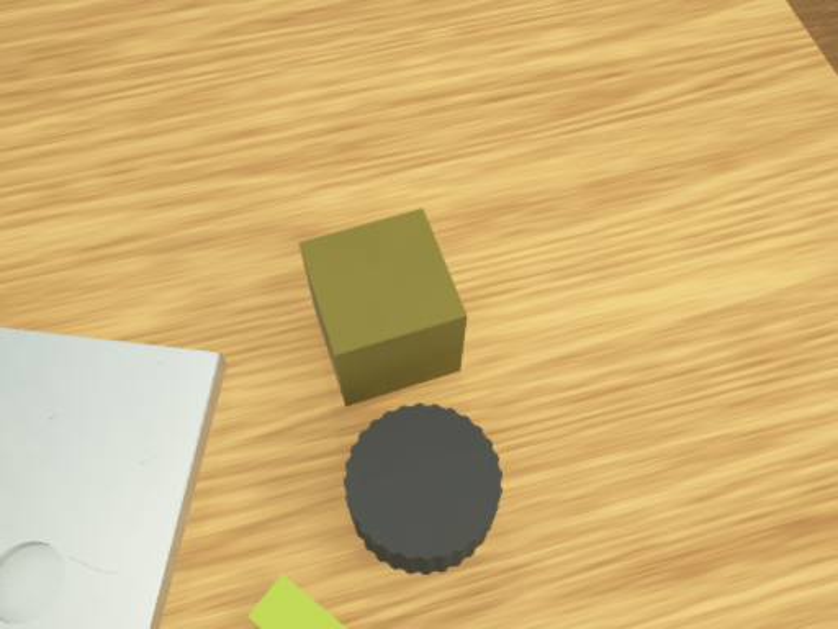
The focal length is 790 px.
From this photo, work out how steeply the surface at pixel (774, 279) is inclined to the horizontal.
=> approximately 0 degrees
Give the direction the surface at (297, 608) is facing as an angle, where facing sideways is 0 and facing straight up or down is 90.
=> approximately 90 degrees
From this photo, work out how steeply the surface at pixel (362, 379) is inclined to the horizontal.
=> approximately 90 degrees
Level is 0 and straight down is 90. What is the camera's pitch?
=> approximately 62 degrees
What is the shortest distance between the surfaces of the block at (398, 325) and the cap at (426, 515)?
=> approximately 1.5 cm
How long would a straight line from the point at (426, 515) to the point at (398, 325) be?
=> approximately 5.4 cm
